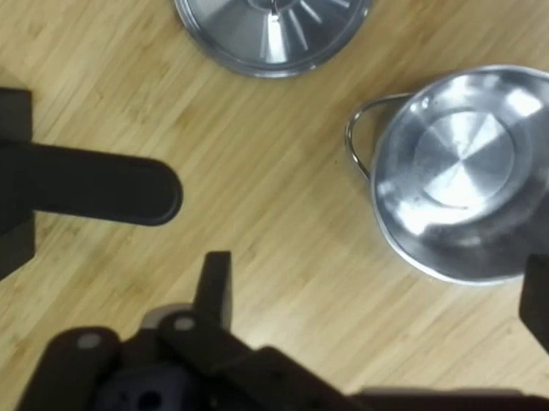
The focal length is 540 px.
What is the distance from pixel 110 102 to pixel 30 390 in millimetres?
285

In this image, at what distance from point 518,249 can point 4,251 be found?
31.0 centimetres

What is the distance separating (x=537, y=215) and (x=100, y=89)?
0.28 m

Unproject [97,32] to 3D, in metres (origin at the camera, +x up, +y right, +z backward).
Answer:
(0.110, -0.112, -0.342)

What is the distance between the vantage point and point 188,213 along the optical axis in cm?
36.8

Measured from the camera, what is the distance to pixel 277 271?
0.37 meters

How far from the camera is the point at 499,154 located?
313mm

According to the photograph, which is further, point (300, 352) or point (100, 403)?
point (300, 352)

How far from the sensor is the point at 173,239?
37.5 cm

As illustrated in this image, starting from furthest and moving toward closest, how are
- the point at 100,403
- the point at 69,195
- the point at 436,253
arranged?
the point at 69,195 → the point at 436,253 → the point at 100,403

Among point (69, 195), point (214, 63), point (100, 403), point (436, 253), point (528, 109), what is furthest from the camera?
point (69, 195)

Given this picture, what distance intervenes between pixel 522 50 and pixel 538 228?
0.10 meters

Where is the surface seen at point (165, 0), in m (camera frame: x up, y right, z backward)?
(0.126, -0.067, -0.330)

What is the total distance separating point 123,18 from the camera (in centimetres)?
33.7

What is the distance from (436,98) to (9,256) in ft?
0.92

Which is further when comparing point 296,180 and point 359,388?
point 359,388

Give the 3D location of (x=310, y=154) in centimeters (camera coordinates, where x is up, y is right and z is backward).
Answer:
(3.3, 2.3, -34.6)

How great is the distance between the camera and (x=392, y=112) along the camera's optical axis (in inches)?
13.10

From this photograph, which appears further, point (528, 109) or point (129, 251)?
point (129, 251)

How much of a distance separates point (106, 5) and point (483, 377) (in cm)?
35.2

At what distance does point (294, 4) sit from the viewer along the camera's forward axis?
0.32 meters

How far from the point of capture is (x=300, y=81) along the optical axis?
335mm

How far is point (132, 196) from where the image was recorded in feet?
1.21
